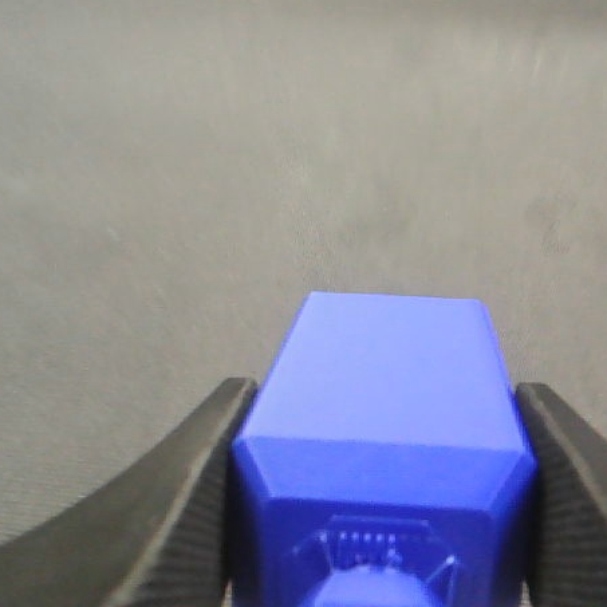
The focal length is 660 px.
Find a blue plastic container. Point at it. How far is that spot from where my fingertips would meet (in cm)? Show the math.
Where the fingertips would meet: at (389, 431), depth ≈ 12.0 cm
Blue plastic container: at (383, 462), depth ≈ 9.2 cm
Ahead = object depth − fingertip depth = 9.2 − 12.0 = -2.8 cm
Right of the fingertips ≈ -0.1 cm
Down from the fingertips ≈ -0.3 cm
Straight-line distance = √(ahead² + right² + down²) = √((-2.8)² + (-0.1)² + (-0.3)²) = 2.8 cm
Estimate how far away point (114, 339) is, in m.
0.375
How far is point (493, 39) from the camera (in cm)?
54.6
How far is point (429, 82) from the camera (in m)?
0.513
